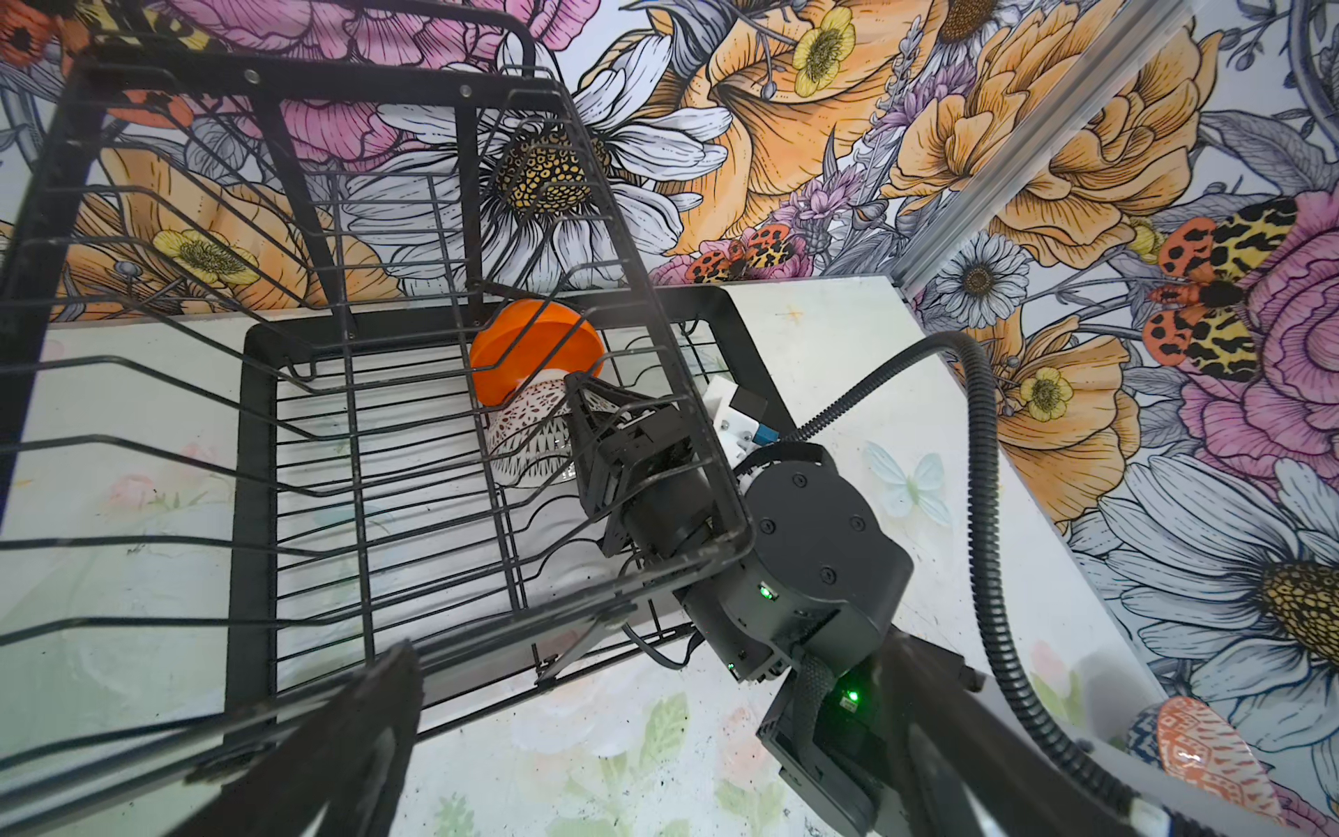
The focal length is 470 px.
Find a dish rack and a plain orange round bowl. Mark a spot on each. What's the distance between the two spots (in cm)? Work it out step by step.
Dish rack: at (323, 542), depth ≈ 34.6 cm
Plain orange round bowl: at (555, 326), depth ≈ 36.5 cm
Gap in the image plane ≈ 22.5 cm
Depth gap = 36.5 − 34.6 = 1.9 cm
Straight-line distance = √(gap in the image plane² + depth gap²) = √(22.5² + 1.9²) = 22.6 cm
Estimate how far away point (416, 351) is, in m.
0.428
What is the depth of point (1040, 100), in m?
0.539
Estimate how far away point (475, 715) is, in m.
0.317
